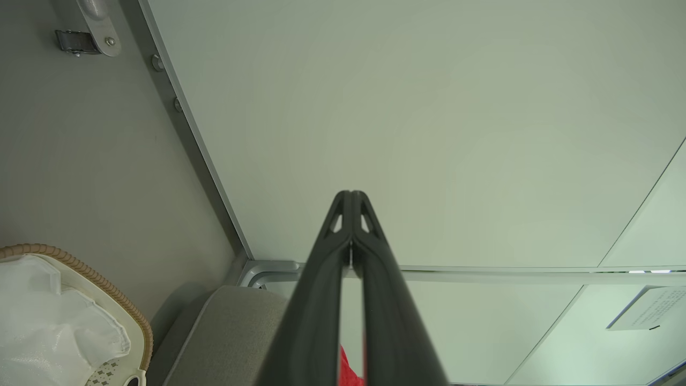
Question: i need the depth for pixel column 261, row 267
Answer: Its depth is about 834mm.

